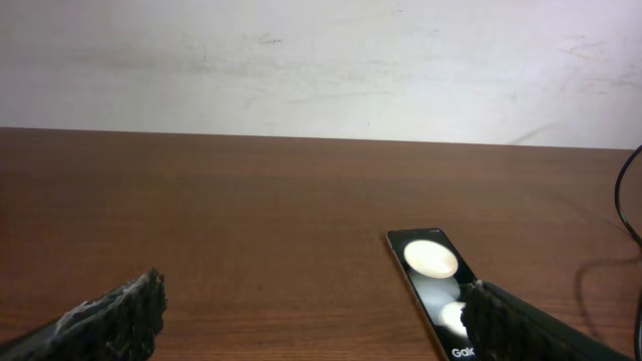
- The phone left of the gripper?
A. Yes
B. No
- B.
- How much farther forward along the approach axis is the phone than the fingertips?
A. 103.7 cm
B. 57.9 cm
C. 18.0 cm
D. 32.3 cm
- C.
